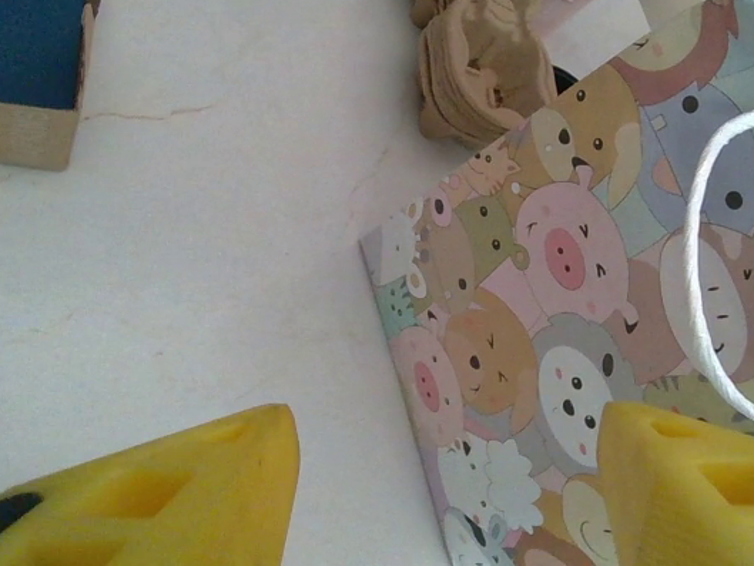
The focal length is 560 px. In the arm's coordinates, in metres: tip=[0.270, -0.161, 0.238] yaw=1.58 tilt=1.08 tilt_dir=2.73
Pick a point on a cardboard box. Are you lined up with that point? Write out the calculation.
Cardboard box: at (20, 134)
Where the gripper would land, going straight down: (149, 486)
Error right in the picture ≈ -0.089 m
Error up in the picture ≈ 0.135 m
Picture right, in the arm's axes = (cos(yaw), sin(yaw)) = (cos(1.58), sin(1.58)) = (-0.009, 1.000)
Picture up, in the arm's axes = (-sin(yaw), cos(yaw)) = (-1.000, -0.009)
Move = error right × picture right + error up × picture up = -0.089 × (-0.009, 1.000) + 0.135 × (-1.000, -0.009) = (-0.134, -0.090) m
Target = tip + move = (0.270, -0.161) + (-0.134, -0.090) = (0.136, -0.251) m
Length of the move = √((-0.134)² + (-0.090)²) = 0.161 m
Lined up (within 0.02 m)? 0.161 ≥ 0.02, so no
